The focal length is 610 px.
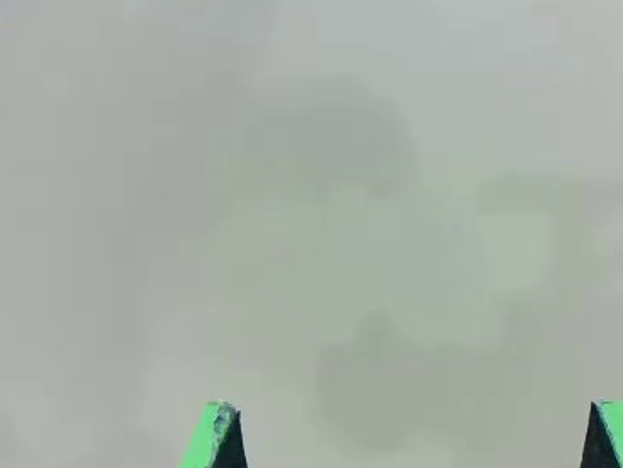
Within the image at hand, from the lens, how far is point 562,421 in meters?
0.257

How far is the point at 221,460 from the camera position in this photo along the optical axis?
129mm

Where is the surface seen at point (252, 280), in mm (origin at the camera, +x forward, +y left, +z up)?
(262, 26, -20)

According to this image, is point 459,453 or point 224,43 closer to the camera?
point 459,453

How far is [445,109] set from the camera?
0.275 metres

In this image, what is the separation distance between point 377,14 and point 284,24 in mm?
45

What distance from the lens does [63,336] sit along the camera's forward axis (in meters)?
0.256

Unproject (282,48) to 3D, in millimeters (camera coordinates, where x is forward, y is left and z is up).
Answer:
(276, 15, 86)

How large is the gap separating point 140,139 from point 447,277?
150 millimetres

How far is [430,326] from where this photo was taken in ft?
0.857

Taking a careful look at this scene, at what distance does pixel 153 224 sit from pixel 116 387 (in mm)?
73

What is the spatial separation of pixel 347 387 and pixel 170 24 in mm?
185

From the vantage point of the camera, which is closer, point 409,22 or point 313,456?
point 313,456

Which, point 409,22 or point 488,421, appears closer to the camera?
point 488,421

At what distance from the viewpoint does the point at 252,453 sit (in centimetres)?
25.2

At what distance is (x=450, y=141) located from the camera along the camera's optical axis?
0.273 meters

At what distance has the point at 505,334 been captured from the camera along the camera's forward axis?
0.858 feet

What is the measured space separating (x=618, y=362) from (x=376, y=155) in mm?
151

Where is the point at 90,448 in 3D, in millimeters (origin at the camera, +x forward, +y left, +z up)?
(250, 100, -93)

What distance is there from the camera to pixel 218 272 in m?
0.262

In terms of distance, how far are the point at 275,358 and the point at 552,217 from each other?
0.463ft
